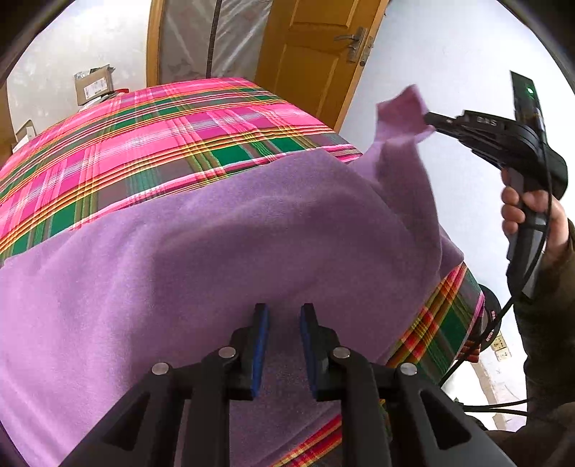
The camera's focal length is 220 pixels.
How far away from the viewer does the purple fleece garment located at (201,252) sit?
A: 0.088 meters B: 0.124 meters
B: 0.124 meters
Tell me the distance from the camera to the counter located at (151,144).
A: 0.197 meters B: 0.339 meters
A: 0.197 meters
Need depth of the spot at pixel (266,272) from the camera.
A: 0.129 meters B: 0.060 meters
A: 0.129 meters
